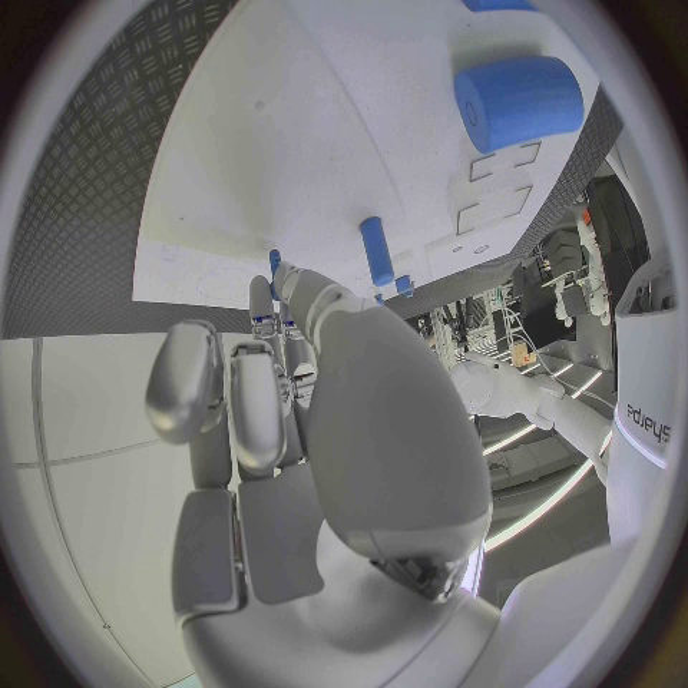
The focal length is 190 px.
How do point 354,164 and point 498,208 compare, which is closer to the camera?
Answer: point 354,164
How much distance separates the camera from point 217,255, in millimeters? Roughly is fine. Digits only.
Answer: 127
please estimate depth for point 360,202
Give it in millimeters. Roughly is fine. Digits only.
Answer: 116
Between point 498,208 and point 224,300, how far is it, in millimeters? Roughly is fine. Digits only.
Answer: 301
